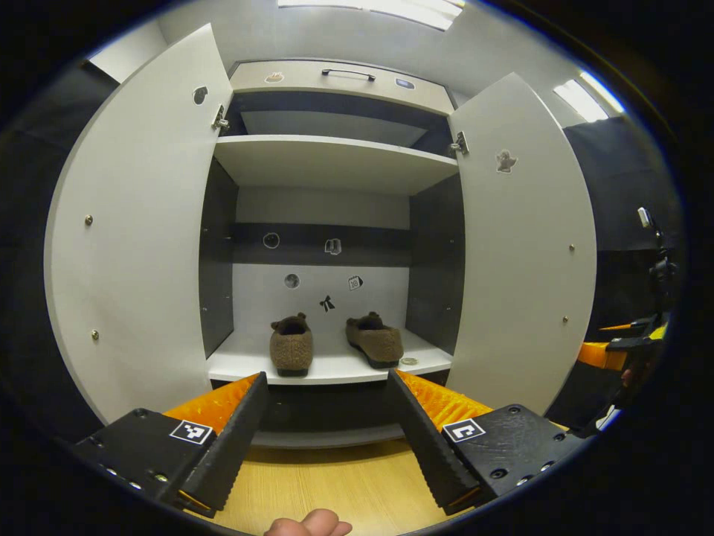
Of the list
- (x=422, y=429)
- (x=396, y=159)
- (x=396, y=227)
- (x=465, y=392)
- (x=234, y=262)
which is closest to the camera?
(x=422, y=429)

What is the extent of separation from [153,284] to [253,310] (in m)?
0.377

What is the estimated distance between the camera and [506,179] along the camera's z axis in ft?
0.962

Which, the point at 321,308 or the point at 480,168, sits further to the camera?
the point at 321,308

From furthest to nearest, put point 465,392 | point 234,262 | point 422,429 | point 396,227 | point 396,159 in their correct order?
1. point 396,227
2. point 234,262
3. point 396,159
4. point 465,392
5. point 422,429

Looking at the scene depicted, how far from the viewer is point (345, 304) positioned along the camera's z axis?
1.967ft

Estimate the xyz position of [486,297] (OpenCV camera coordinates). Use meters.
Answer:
(0.209, 0.052, 0.339)

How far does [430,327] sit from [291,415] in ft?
1.250

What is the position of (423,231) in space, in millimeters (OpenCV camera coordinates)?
(169, -105, 576)

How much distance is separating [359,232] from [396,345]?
1.179 feet

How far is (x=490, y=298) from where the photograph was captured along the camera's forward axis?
1.085 ft

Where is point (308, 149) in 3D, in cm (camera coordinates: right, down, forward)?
(-8.0, -23.8, 36.5)

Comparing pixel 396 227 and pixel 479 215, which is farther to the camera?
pixel 396 227

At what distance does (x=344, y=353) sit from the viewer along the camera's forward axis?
0.451 m

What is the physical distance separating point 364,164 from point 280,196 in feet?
0.812

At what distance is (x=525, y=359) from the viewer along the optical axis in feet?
0.780

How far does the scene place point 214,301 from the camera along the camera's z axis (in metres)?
0.397

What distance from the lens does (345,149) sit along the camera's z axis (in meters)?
0.373

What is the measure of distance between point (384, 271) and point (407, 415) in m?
0.533

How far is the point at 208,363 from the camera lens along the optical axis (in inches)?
12.53

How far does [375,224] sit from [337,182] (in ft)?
0.542

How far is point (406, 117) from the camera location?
43.5 centimetres
